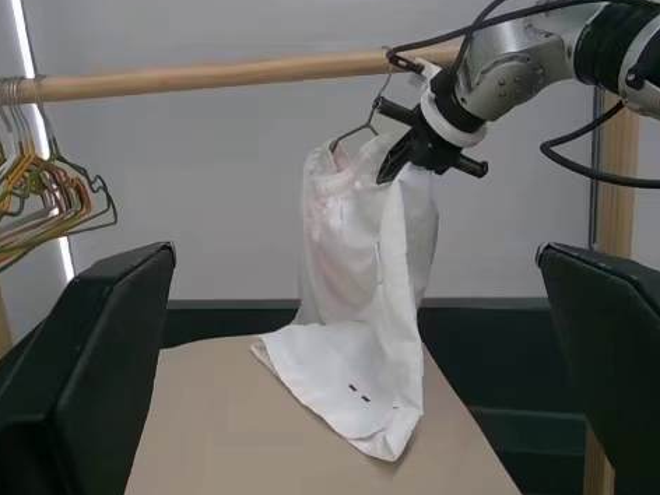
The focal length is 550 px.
Q: Given pixel <30, 108> and pixel <615, 290>, return the one farther from the camera.
A) pixel <615, 290>
B) pixel <30, 108>
A: B
Q: Of pixel <31, 55> and the white shorts seen at <360, 301>, which sits deeper in the scene?
A) the white shorts seen at <360, 301>
B) pixel <31, 55>
A: B
Q: is pixel <484, 462> further away than 0.8 meters from cam
A) Yes
B) No
A: B
